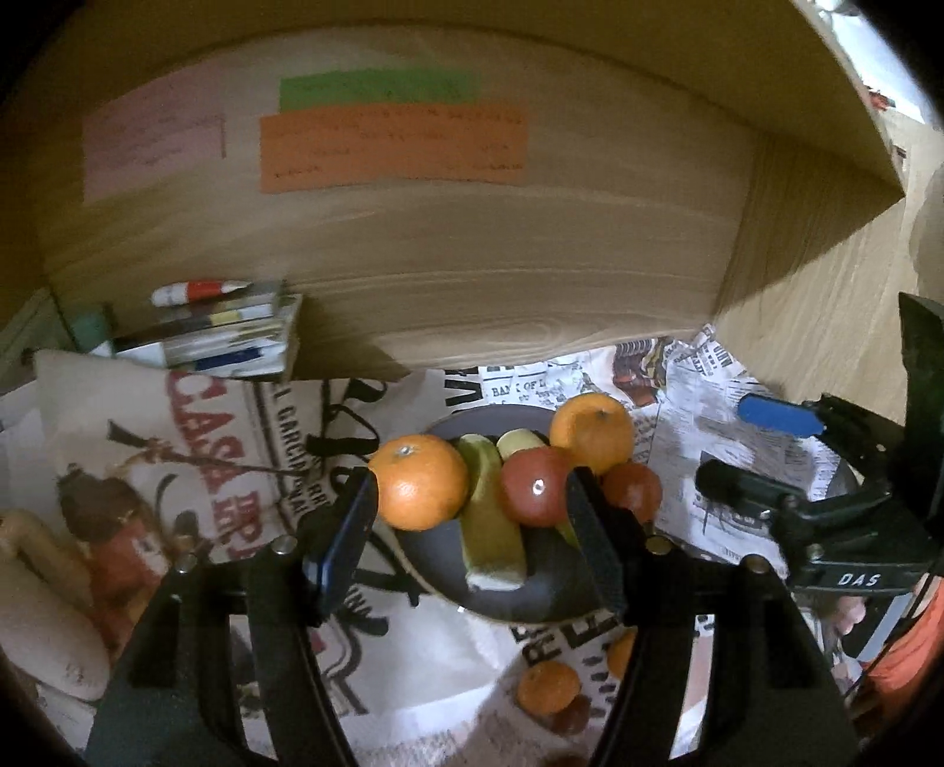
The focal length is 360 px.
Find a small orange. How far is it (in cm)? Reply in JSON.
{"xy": [420, 475], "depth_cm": 19.4}
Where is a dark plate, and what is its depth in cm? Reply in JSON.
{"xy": [559, 592], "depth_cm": 19.0}
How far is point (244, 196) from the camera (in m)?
0.200
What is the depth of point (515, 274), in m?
0.311
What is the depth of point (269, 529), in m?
0.212
